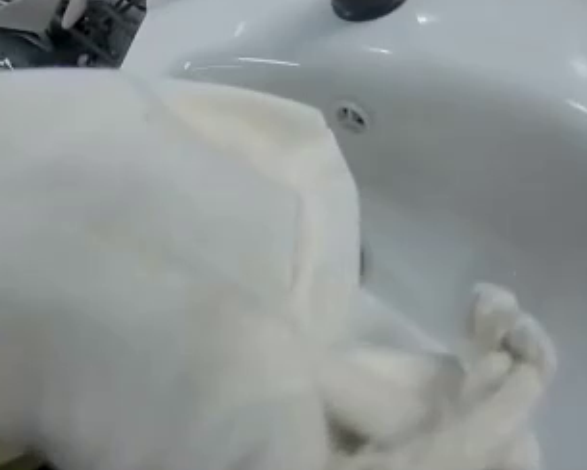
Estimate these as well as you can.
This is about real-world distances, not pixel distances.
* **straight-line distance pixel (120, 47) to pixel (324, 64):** 2.07 metres
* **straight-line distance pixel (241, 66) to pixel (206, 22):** 0.08 metres
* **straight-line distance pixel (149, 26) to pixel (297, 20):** 0.23 metres
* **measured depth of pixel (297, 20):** 0.18 metres
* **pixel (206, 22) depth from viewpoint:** 0.23 metres
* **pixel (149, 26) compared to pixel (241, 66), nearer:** pixel (241, 66)
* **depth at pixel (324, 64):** 0.17 metres
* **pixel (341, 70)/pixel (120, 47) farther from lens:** pixel (120, 47)
